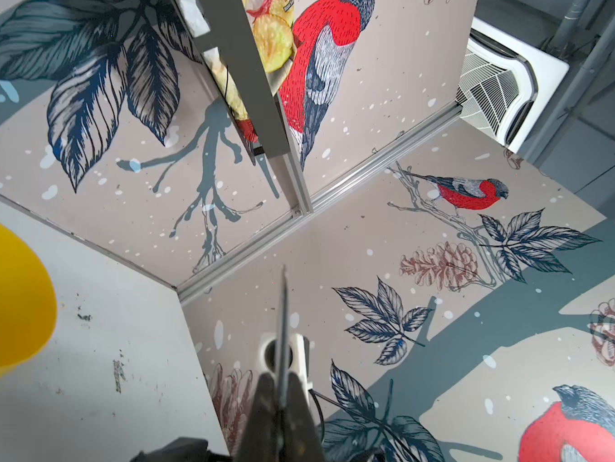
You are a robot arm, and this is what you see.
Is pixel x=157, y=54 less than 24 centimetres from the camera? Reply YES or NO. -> NO
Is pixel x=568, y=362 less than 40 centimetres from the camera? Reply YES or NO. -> NO
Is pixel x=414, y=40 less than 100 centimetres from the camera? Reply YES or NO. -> YES
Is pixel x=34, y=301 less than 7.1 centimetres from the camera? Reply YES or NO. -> NO
